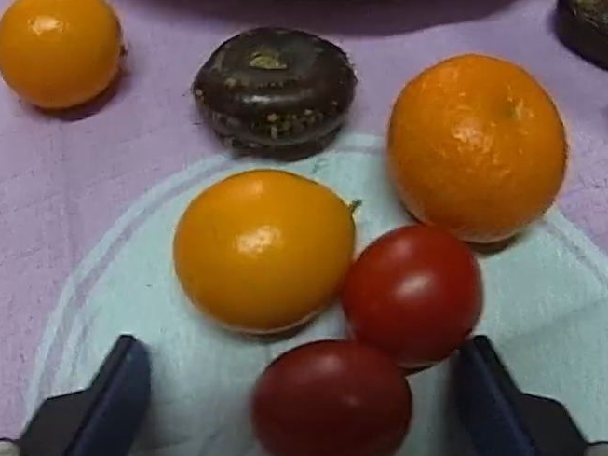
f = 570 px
Prompt: Which direction should the big orange seen at (476, 146) be nudged, left or right, to bring it sideways toward the red tomato seen at (331, 408) in the picture?
Response: Left

Prompt: To help someone find the yellow-orange fruit seen at (261, 248), should I tell them to look right of the big orange seen at (476, 146) in the image?
Response: No

